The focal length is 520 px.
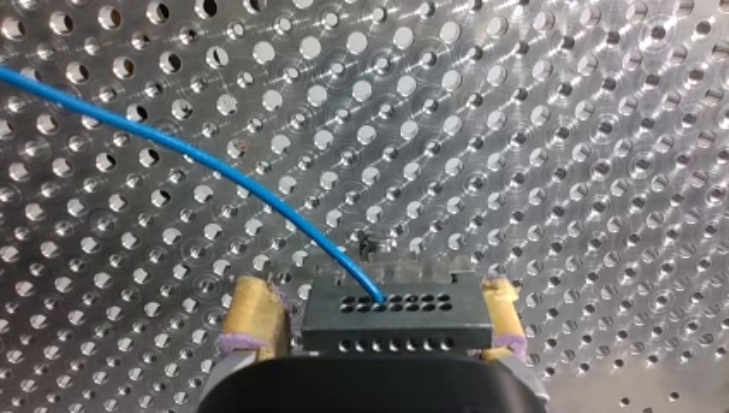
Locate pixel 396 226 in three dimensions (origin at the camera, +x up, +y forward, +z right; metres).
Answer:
(-0.003, 0.278, 0.016)

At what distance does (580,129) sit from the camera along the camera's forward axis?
0.856 ft

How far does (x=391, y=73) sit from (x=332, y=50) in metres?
0.029

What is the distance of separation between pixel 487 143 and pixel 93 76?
0.618 ft

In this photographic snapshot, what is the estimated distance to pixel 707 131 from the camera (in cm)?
26.4

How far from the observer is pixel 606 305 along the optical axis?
1.005ft

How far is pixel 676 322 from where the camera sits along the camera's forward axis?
31.4cm

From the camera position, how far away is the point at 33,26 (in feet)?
0.737

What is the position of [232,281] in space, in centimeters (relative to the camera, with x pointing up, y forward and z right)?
(-3.3, 28.7, -7.4)

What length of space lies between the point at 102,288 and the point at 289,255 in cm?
10.3

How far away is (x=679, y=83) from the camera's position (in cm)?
25.3

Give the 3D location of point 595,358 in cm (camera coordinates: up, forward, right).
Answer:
(-8.6, 32.3, 14.2)

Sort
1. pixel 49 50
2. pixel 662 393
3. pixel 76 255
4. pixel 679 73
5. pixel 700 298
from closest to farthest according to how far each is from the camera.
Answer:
pixel 49 50 → pixel 679 73 → pixel 76 255 → pixel 700 298 → pixel 662 393

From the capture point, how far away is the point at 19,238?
0.267 metres

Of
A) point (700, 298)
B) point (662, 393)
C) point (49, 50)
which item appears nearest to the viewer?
point (49, 50)

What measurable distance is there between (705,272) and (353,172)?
0.213m

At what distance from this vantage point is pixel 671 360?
1.072ft

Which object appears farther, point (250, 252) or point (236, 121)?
point (250, 252)

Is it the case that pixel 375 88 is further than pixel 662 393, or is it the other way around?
pixel 662 393

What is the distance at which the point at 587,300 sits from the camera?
0.998ft

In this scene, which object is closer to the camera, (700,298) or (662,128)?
(662,128)

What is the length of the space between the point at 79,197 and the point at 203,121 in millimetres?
76

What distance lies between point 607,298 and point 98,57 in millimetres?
296
